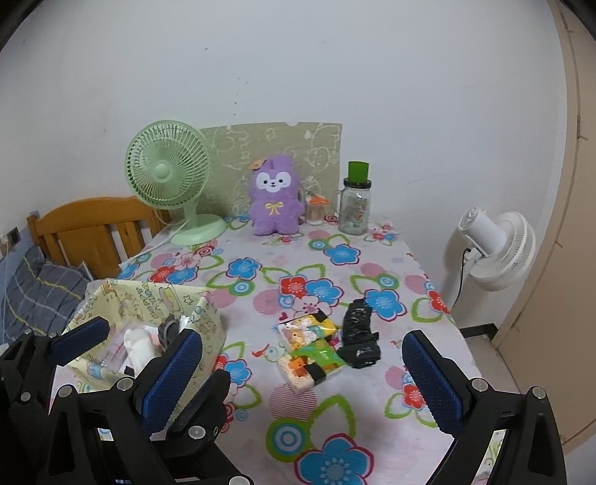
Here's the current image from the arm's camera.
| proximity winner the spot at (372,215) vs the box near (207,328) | The box near (207,328). |
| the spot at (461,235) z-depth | 0.780 metres. |
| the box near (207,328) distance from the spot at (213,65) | 0.676 metres. |
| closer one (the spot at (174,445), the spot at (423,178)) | The spot at (174,445). |
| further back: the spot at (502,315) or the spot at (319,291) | The spot at (502,315). |
